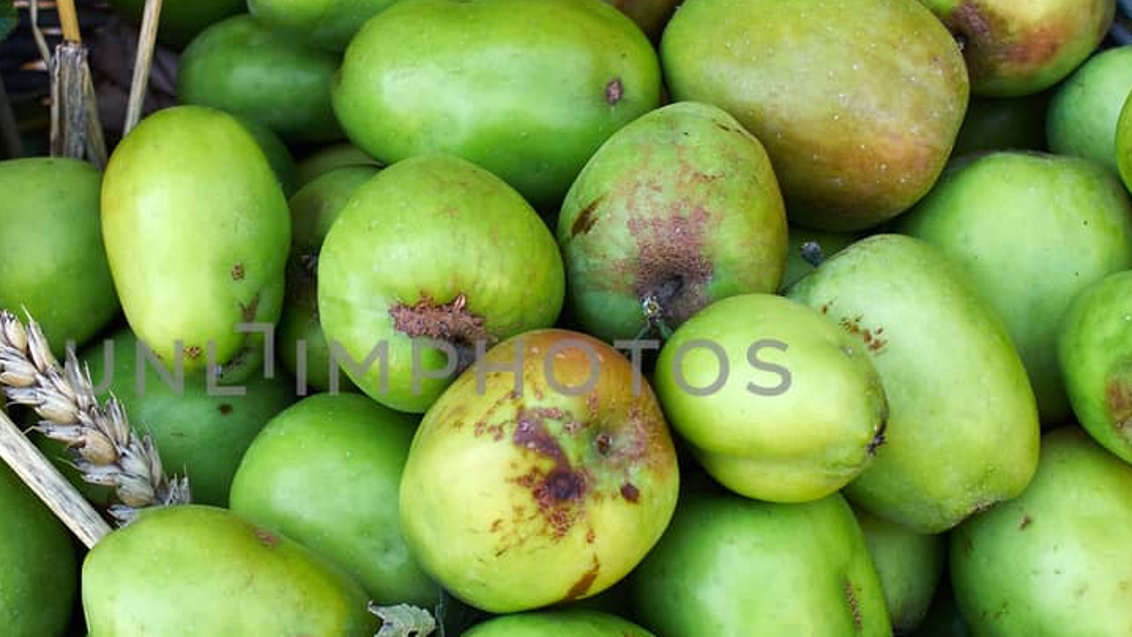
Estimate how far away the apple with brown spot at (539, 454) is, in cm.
50.7
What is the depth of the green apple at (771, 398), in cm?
51.2
